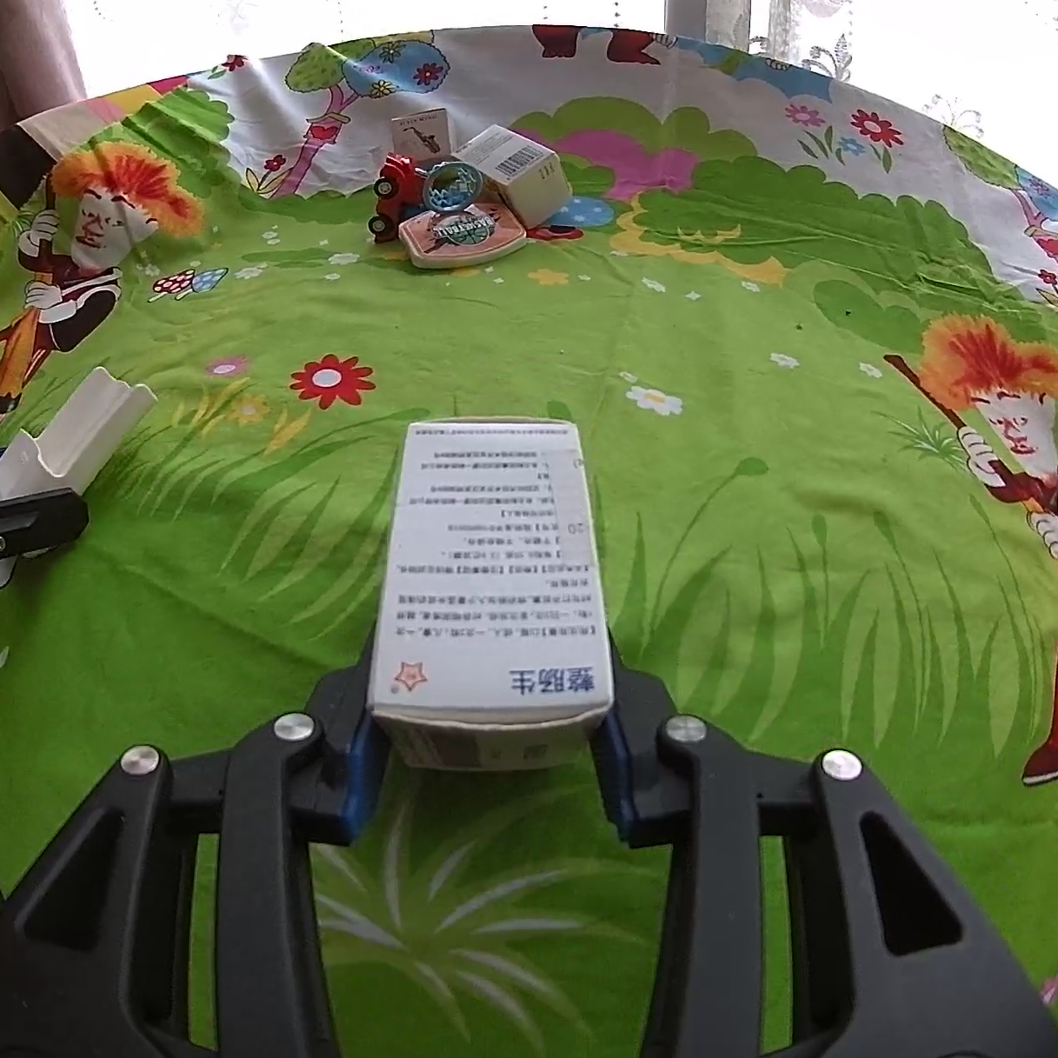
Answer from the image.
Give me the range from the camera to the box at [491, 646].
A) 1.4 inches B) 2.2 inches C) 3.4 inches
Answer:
C
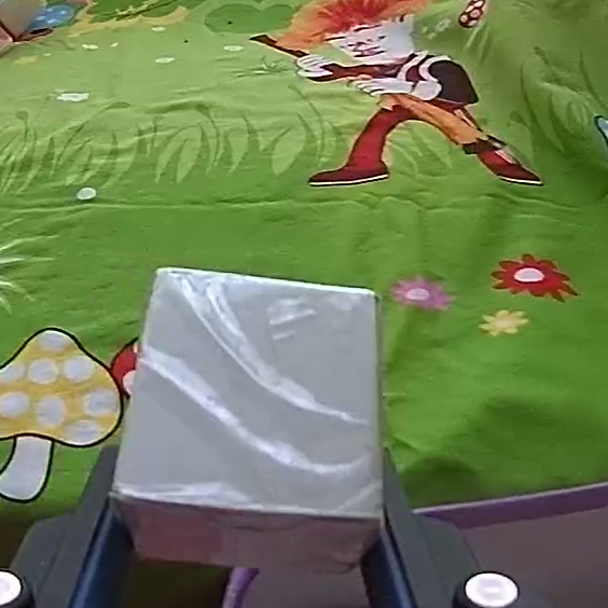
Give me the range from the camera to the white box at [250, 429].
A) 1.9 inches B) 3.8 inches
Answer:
B
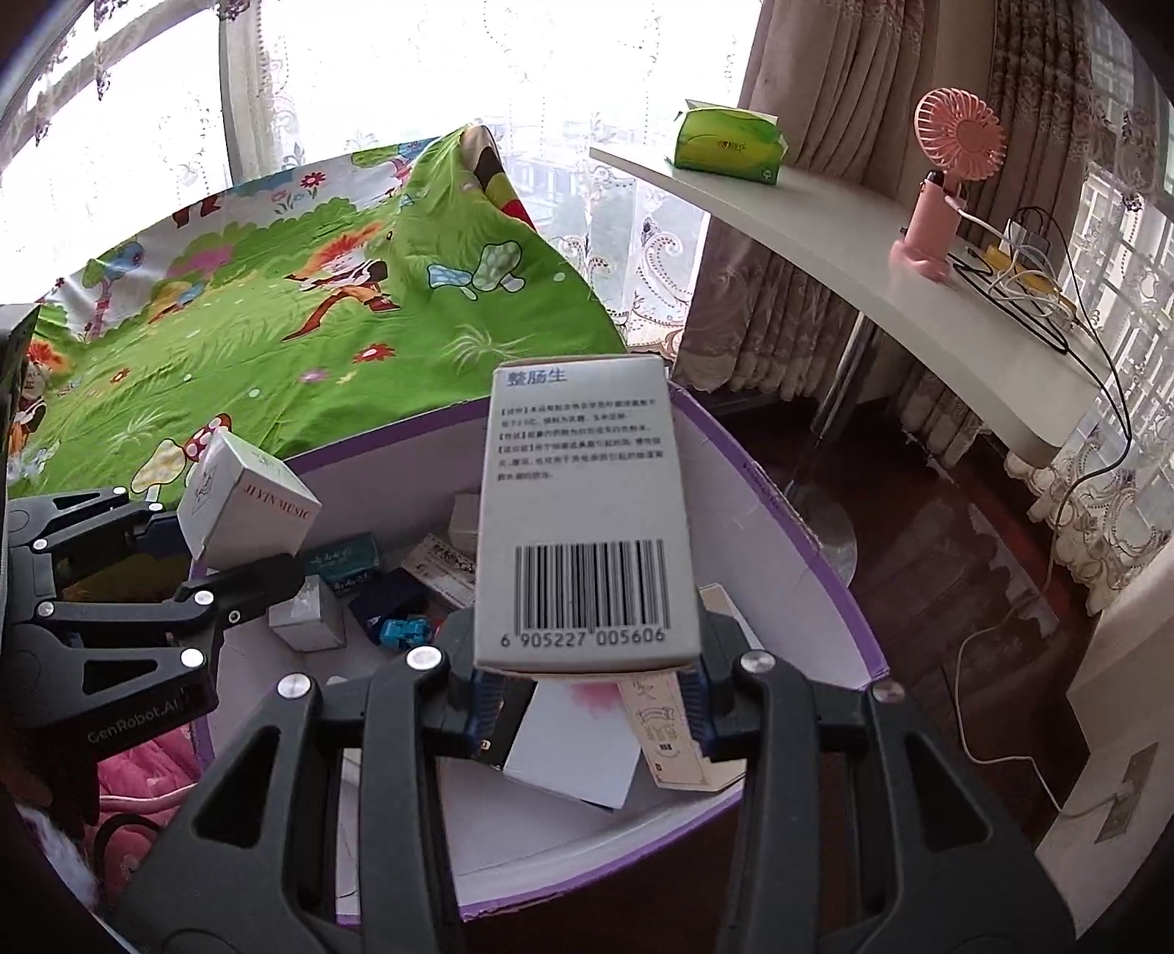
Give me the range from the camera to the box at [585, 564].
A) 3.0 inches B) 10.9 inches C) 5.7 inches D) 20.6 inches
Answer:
A
